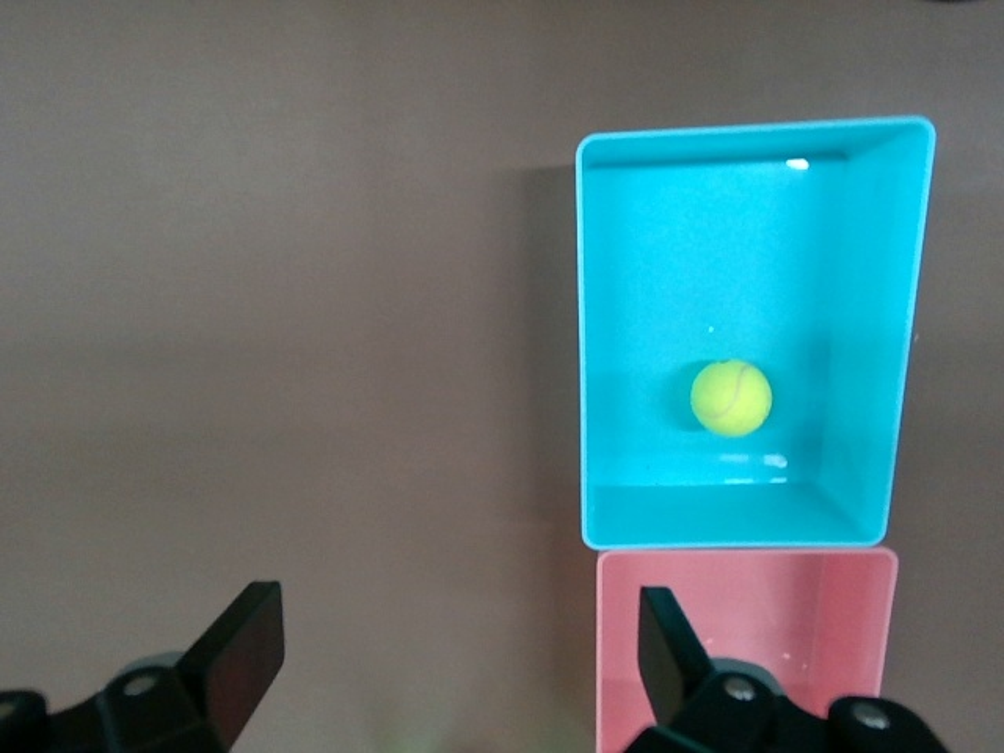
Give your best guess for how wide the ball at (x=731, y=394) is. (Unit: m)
0.067 m

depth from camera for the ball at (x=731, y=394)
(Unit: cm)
50.4 cm

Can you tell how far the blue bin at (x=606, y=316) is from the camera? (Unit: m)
0.549 m

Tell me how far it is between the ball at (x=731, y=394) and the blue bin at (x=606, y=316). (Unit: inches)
5.0 in

